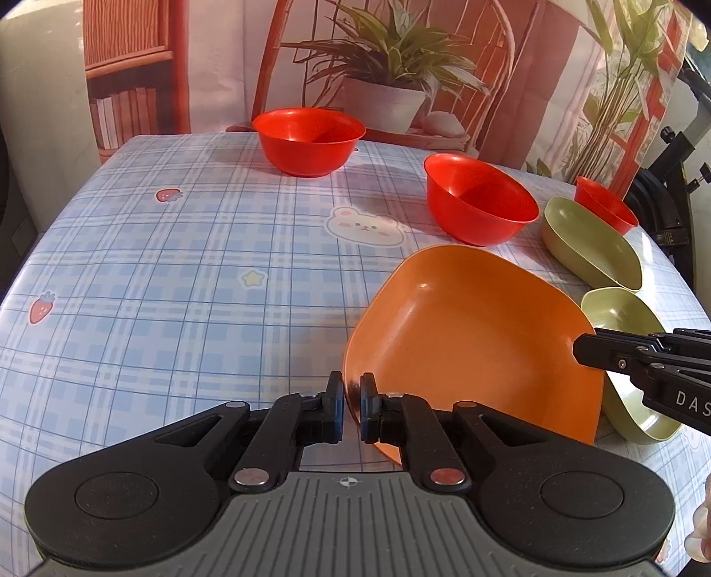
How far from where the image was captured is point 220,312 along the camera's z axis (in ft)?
0.66

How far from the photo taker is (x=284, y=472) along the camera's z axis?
6.1cm

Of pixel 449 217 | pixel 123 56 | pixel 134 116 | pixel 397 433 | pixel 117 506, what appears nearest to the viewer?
pixel 117 506

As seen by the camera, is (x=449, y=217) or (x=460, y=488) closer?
(x=460, y=488)

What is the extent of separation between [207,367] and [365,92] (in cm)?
48.5

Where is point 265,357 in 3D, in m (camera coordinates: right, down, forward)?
(-0.048, 0.034, 0.187)

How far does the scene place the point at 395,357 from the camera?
0.614 feet

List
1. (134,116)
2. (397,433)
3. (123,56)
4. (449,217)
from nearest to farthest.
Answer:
(397,433), (449,217), (123,56), (134,116)

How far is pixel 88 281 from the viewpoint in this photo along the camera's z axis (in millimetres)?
197

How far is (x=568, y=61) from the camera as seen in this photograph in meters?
0.40

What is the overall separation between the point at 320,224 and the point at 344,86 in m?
0.33

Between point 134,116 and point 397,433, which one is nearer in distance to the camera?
point 397,433

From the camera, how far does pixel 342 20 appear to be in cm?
36.4

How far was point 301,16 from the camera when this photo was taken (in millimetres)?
352

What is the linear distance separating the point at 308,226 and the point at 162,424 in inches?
7.48

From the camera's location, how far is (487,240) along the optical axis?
0.27 m

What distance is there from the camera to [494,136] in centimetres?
55.5

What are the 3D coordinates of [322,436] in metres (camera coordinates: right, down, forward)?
(-0.008, 0.043, 0.098)

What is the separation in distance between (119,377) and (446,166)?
33.1 centimetres

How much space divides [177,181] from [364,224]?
0.20m

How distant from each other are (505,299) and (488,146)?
515 millimetres

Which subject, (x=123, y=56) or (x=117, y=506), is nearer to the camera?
(x=117, y=506)

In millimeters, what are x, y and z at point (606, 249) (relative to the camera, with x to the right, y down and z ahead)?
(333, -64, 330)
